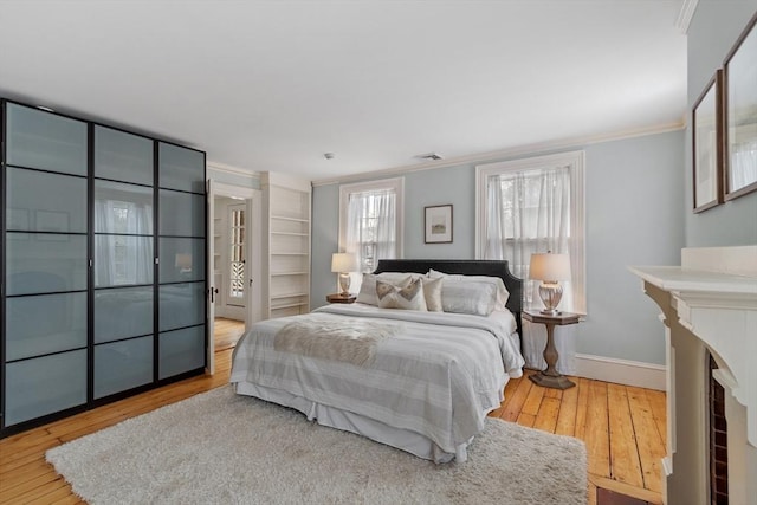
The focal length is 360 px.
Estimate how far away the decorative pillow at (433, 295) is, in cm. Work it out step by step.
Endpoints: (432, 276), (432, 311)
Actual span ≈ 36.6 cm
Apparent span = 311 − 276 = 35 px
Depth = focal length × actual span / apparent span = 360 × 36.6 / 35 = 376.5 cm
